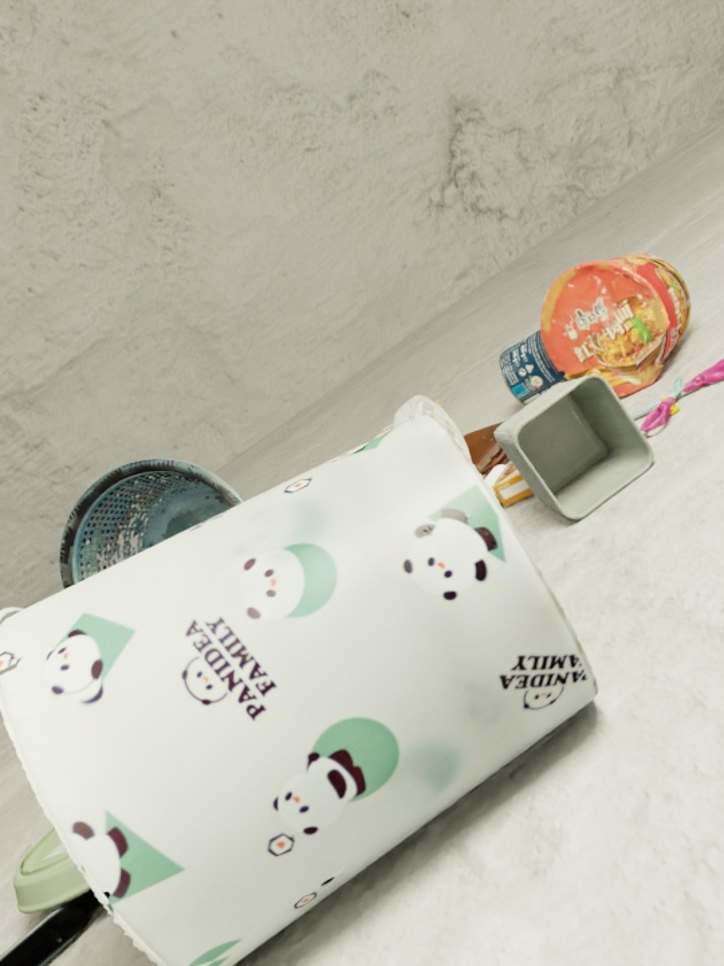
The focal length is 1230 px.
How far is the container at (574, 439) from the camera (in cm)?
102.1
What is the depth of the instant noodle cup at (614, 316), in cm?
124.6
